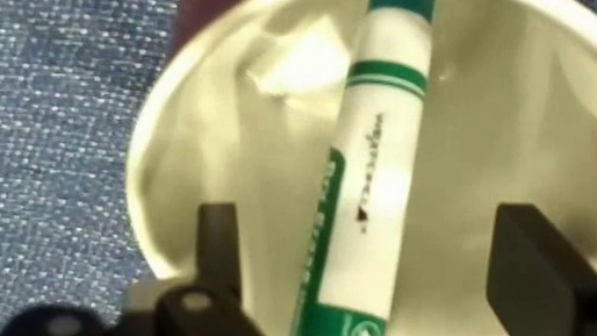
How far into the scene is the marker at 379,169, counting from the camera? It's about 16.3 cm away.
Which has the larger distance to the camera, the spot at 371,121 or the spot at 77,314? The spot at 371,121 is further.
Is the spot at 116,42 set back farther from the camera than the spot at 329,290? Reply YES or NO. YES
From this vantage point, how far off is the spot at 178,302? Its depth is about 12.3 cm.
What distance separates the spot at 12,207 from the camera? It's roughly 26.4 cm from the lens.
i need the depth for the spot at 353,147 I'd estimate 16.5 cm.
